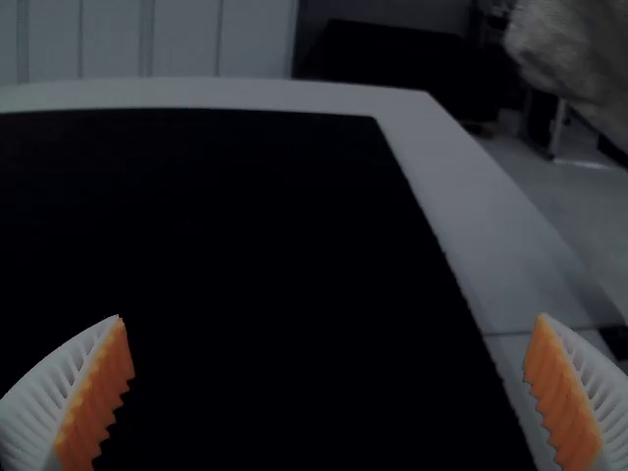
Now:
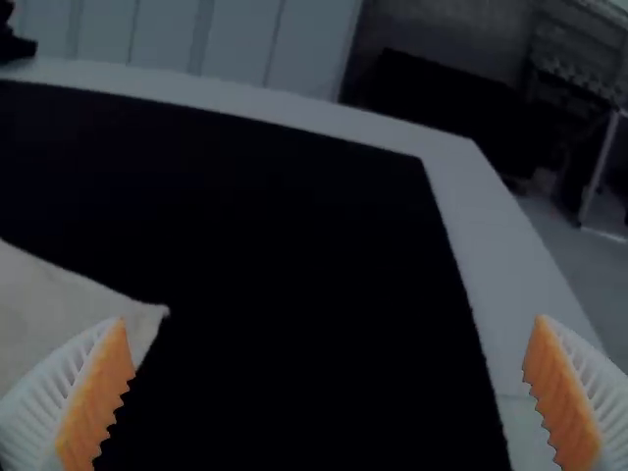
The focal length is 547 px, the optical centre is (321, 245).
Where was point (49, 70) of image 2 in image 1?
[3, 99]
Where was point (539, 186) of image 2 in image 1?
[505, 127]
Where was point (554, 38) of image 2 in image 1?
out of view
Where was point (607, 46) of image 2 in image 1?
out of view
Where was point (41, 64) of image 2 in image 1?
out of view
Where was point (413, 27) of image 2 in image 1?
out of view
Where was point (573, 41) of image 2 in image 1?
out of view
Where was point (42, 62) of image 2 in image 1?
out of view
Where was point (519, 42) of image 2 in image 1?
out of view
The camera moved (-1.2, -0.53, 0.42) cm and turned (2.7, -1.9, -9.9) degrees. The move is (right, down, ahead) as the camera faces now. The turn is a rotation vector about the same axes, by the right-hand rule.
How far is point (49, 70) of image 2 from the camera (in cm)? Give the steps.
In image 1: (3, 99)
Lens distortion: too large to triangulate
Depth by eye ≈ 95.2 cm
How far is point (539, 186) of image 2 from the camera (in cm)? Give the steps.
In image 1: (505, 127)
Lens distortion: too large to triangulate
Depth by eye ≈ 357.2 cm
